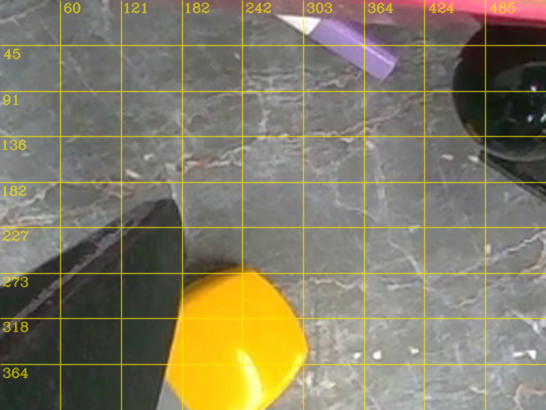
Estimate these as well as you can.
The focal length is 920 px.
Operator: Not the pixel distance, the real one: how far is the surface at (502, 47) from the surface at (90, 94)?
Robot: 147 mm
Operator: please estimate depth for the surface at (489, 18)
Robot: 189 mm
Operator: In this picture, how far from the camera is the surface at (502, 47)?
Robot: 197 mm
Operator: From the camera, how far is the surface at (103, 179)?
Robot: 300 mm
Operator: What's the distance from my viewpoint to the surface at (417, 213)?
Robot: 325 mm
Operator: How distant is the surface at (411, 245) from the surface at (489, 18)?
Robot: 145 mm
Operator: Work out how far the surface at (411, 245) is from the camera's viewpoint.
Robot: 324 mm
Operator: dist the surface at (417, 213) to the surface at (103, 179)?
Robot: 107 mm
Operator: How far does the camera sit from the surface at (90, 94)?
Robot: 299 mm
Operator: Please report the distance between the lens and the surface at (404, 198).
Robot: 323 mm
